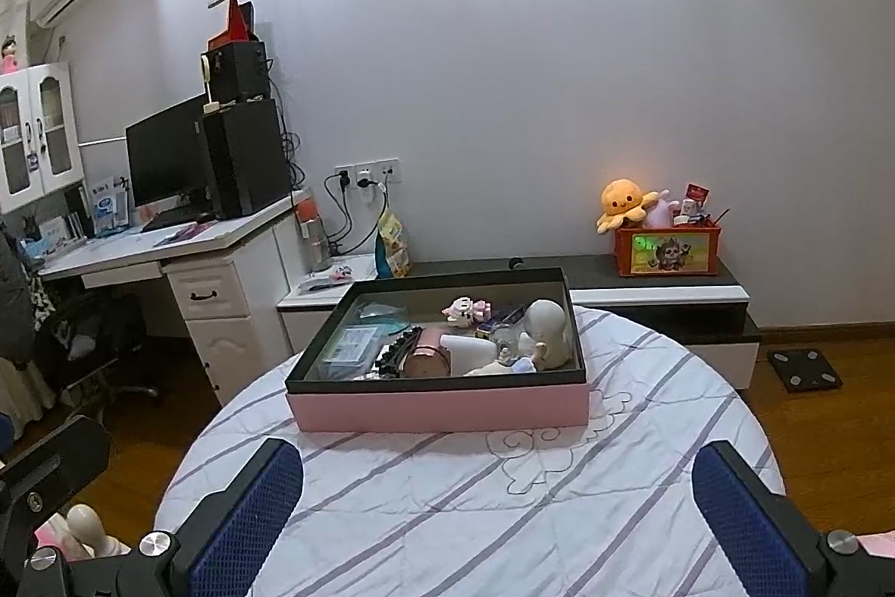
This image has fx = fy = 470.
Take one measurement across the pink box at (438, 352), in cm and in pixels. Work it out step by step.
True span ≈ 29.7 cm
Edge pixels: (299, 359), (580, 346)
Span in the image = √((580 − 299)² + (359 − 346)²) = 281 px
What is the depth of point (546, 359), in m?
0.479
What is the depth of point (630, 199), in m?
1.362
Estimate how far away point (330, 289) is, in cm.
146.6
